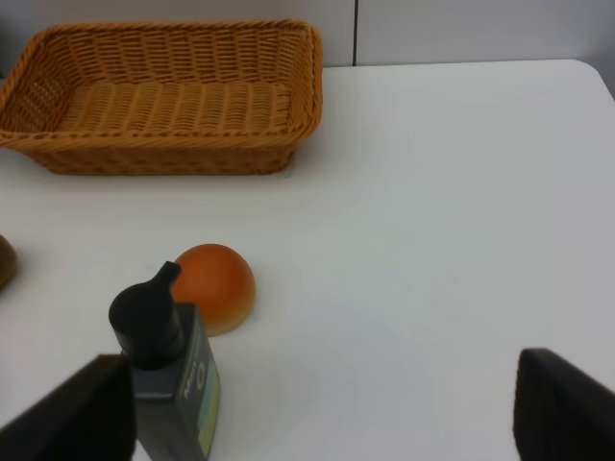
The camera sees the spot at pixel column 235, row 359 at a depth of 42.0 centimetres.
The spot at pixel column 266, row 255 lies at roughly 48.4 centimetres from the camera.
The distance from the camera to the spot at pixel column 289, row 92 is 63.9 centimetres.
